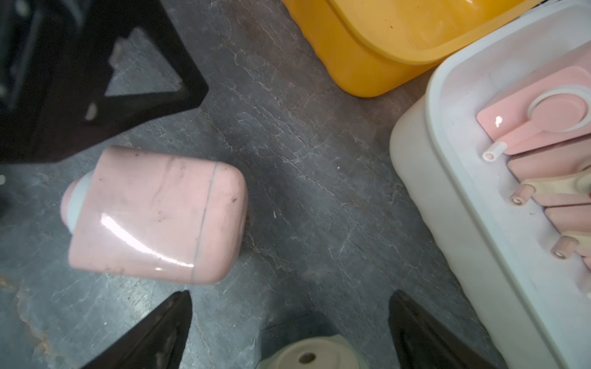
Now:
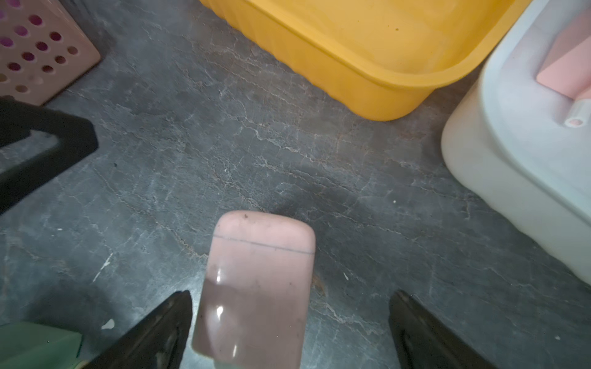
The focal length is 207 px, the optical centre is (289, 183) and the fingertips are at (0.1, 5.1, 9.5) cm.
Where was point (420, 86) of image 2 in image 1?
[388, 54]
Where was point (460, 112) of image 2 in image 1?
[411, 110]
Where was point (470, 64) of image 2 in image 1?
[432, 55]
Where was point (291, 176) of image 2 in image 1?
[254, 110]
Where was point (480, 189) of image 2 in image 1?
[407, 178]
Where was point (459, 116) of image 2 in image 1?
[410, 113]
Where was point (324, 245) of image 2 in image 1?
[264, 181]
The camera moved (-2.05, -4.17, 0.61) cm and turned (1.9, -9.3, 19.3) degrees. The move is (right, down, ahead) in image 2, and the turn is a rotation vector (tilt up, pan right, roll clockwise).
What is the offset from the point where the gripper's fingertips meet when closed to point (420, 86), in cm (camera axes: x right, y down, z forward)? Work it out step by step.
Match in image 1: (388, 54)
Lens distortion: small
Corrected for the turn = (388, 54) rotated by (-1.9, 9.3, -19.3) degrees = (377, 22)
Parallax in y = 22 - 86 = -64 px
Pixels from centre = 22 - 183 = -161 px
Depth = (focal length · move down - pixels from centre · move ahead) / parallax = (207 · (-4.17) - (-161) · 0.61) / (-64) = (-863.19 - (-98.21)) / (-64) = -764.98 / (-64) = 12.0 cm
Right of the camera ≈ 7.6 cm
Down from the camera ≈ -5.3 cm
Offset = (right, down, depth) - fingertips = (7.6, -5.3, 12.0) - (0.1, 5.1, 9.5) = (7.5, -10.4, 2.5) cm
Would the fingertips close on that exact spot? no
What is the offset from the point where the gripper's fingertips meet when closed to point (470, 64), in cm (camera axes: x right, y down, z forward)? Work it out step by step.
Match in image 1: (432, 55)
Lens distortion: small
Corrected for the turn = (432, 55) rotated by (-1.9, 9.3, -19.3) degrees = (426, 1)
Parallax in y = 1 - 64 = -63 px
Pixels from centre = 1 - 183 = -182 px
Depth = (focal length · move down - pixels from centre · move ahead) / parallax = (207 · (-4.17) - (-182) · 0.61) / (-63) = (-863.19 - (-111.02)) / (-63) = -752.17 / (-63) = 11.9 cm
Right of the camera ≈ 10.5 cm
Down from the camera ≈ -6.4 cm
Offset = (right, down, depth) - fingertips = (10.5, -6.4, 11.9) - (0.1, 5.1, 9.5) = (10.4, -11.5, 2.4) cm
Would the fingertips close on that exact spot? no
